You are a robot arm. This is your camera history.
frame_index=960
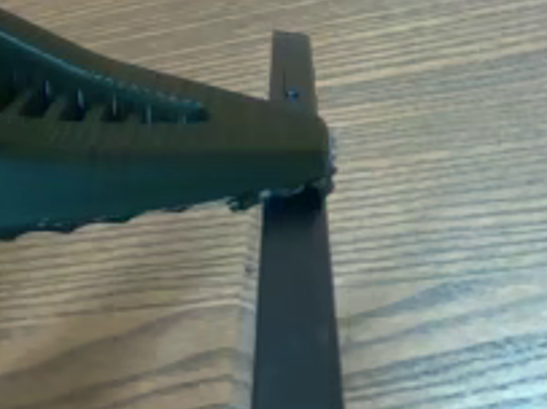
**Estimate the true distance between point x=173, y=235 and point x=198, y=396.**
7.0 cm

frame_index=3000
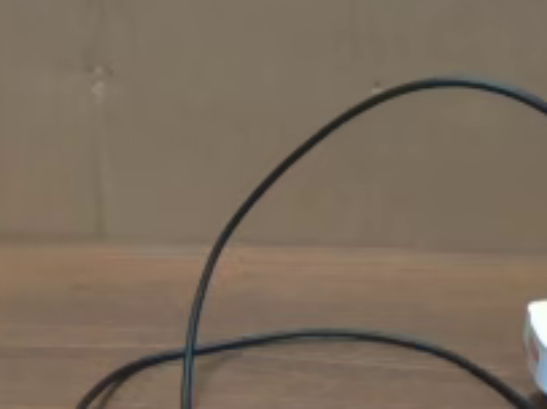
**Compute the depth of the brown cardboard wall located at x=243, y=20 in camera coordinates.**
59.2 cm

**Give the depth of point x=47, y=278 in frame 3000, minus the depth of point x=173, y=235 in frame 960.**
22.7 cm

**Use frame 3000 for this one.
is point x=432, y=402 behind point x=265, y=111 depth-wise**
no

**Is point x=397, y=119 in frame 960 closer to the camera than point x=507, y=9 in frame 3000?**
yes

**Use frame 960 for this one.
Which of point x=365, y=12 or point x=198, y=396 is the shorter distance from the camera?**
point x=198, y=396

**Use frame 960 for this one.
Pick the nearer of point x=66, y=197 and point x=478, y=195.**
point x=66, y=197

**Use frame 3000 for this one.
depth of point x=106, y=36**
60.2 cm

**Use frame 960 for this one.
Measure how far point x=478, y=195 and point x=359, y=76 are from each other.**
7.4 cm

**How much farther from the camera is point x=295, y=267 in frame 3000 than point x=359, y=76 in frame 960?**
22.5 cm

